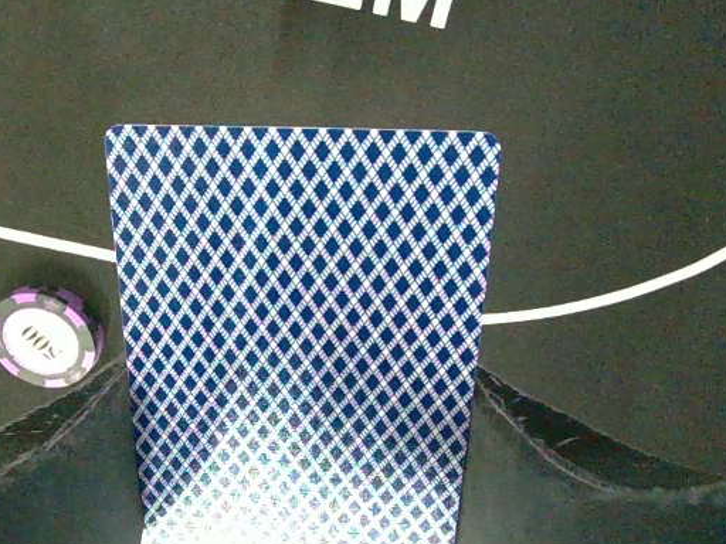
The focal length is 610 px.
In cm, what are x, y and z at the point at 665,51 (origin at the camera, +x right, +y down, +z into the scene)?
(8.6, -6.3, 18.5)

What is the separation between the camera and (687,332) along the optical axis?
8.83 inches

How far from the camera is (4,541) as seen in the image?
0.063 m

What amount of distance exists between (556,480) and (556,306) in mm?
152

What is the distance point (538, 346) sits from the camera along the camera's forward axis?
22.5 cm

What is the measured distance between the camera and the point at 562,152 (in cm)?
19.6

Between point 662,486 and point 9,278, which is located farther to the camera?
point 9,278

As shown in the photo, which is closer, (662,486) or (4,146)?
(662,486)

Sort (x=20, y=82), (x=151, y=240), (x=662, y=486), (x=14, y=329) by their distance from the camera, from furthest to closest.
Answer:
(x=14, y=329)
(x=20, y=82)
(x=151, y=240)
(x=662, y=486)

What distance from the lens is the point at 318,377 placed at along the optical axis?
109 millimetres

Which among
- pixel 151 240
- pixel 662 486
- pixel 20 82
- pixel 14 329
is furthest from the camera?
pixel 14 329

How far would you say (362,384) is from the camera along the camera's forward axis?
0.109 meters

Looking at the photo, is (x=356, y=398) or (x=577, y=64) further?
(x=577, y=64)

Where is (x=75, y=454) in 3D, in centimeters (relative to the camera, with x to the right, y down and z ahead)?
(-4.2, 2.7, 8.5)

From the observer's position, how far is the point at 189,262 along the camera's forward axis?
0.336 ft

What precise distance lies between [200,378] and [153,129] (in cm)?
4.5

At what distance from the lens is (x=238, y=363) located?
10.8cm

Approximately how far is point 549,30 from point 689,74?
44mm

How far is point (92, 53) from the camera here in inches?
6.99

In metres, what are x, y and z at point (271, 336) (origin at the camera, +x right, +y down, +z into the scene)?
(-0.016, 0.011, 0.106)

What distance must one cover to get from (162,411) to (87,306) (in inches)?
4.67

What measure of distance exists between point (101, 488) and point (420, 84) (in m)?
0.142
